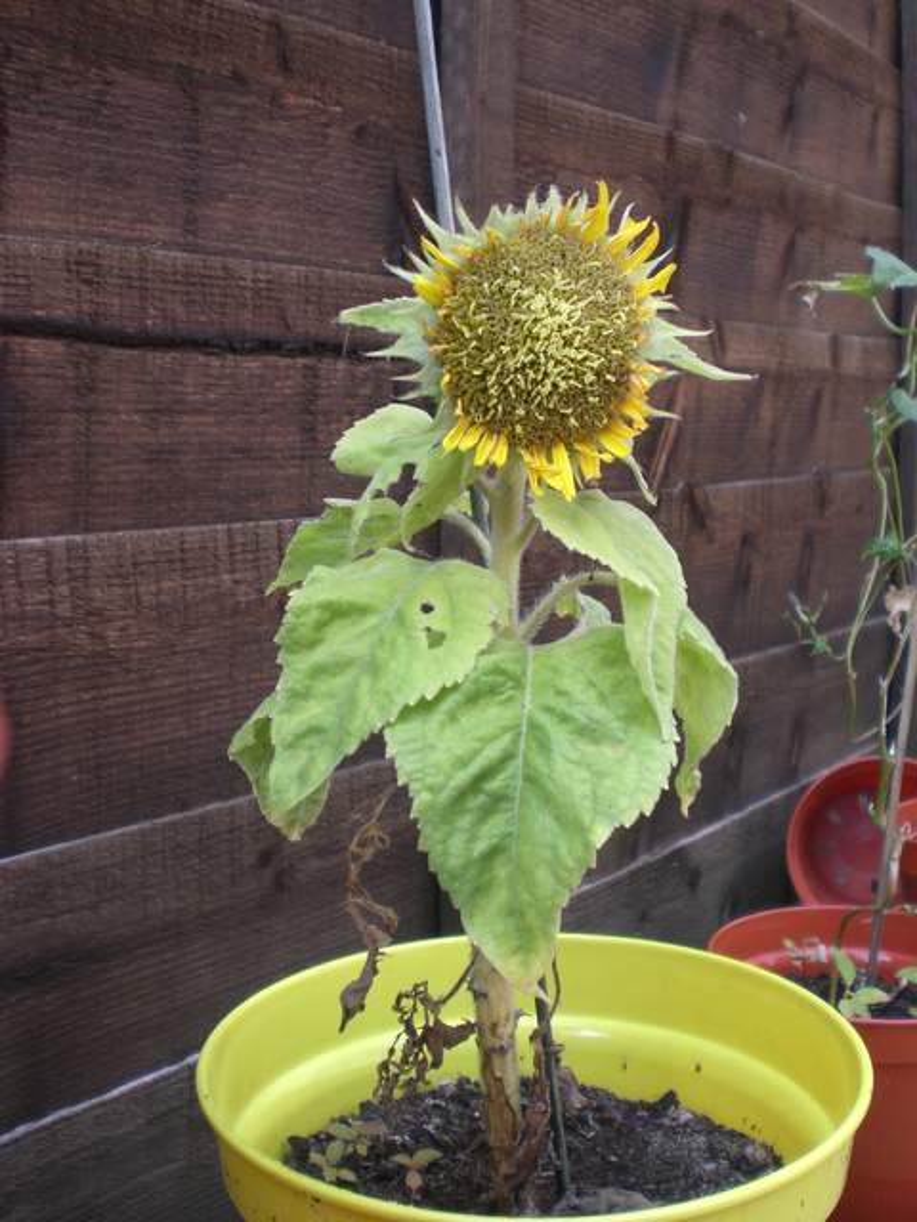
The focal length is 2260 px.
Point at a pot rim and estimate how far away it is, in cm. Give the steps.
Position in the image: (631, 1215)
Edges: (201, 1106), (866, 1106)
Apparent size = 866 - 201 = 665 px
Actual size ~ 27.7 cm
Depth = focal length * actual size / apparent size = 2260 * 27.7 / 665 = 94.1 cm
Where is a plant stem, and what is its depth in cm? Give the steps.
Position in the image: (482, 970)
Edges: (499, 1205), (511, 461)
Apparent size = sqrt((511 - 499)**2 + (1205 - 461)**2) = 744 px
Actual size ~ 34.2 cm
Depth = focal length * actual size / apparent size = 2260 * 34.2 / 744 = 103.9 cm
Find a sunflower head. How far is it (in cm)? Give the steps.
Position in the image: (543, 333)
Edges: (501, 210), (589, 478)
Apparent size = sqrt((589 - 501)**2 + (478 - 210)**2) = 282 px
Actual size ~ 11.7 cm
Depth = focal length * actual size / apparent size = 2260 * 11.7 / 282 = 93.8 cm
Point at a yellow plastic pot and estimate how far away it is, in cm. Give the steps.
Position in the image: (598, 1033)
Edges: (197, 1074), (868, 1062)
Apparent size = sqrt((868 - 197)**2 + (1074 - 1062)**2) = 671 px
Actual size ~ 33.5 cm
Depth = focal length * actual size / apparent size = 2260 * 33.5 / 671 = 112.8 cm
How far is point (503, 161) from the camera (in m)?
1.503
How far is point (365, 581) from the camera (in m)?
0.969
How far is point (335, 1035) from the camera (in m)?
1.140
